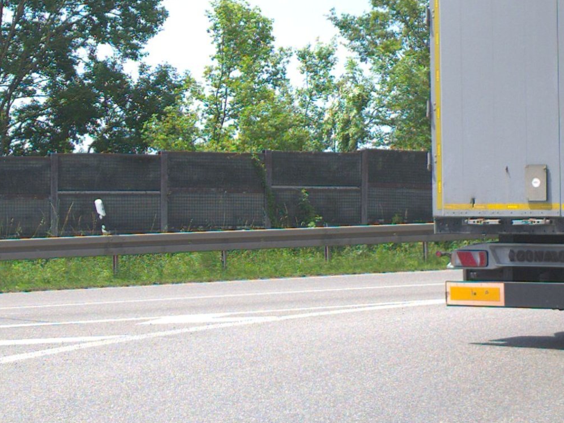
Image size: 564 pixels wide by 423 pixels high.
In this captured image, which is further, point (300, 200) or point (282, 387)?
point (300, 200)

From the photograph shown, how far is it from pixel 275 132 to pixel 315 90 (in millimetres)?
3306

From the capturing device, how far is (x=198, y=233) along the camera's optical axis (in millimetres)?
30243

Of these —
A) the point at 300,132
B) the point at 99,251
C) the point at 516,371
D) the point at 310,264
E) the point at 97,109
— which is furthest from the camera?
the point at 97,109

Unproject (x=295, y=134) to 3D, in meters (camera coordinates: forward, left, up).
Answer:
(34.25, -0.25, 1.35)

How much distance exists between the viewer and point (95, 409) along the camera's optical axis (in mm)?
12543

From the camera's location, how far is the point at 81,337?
60.4 ft

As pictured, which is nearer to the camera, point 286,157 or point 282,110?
point 286,157

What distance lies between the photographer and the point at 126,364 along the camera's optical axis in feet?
51.3

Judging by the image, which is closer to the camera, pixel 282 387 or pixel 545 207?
pixel 282 387

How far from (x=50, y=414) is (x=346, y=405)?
6.47 ft

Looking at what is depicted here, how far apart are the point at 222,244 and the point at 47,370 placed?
15.3m

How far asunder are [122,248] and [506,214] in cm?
1392

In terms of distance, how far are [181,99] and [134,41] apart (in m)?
1.67

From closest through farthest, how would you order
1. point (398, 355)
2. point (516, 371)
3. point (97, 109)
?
1. point (516, 371)
2. point (398, 355)
3. point (97, 109)

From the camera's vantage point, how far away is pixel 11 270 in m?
28.8

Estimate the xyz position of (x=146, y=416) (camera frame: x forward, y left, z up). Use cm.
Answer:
(1216, 85, -128)

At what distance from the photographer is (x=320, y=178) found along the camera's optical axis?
109 ft

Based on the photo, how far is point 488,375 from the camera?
1469 cm

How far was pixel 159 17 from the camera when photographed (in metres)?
42.0

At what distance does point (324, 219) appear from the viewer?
3309cm

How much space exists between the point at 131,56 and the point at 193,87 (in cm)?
216

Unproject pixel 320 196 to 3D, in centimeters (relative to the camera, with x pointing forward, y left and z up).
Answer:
(3318, -66, 26)
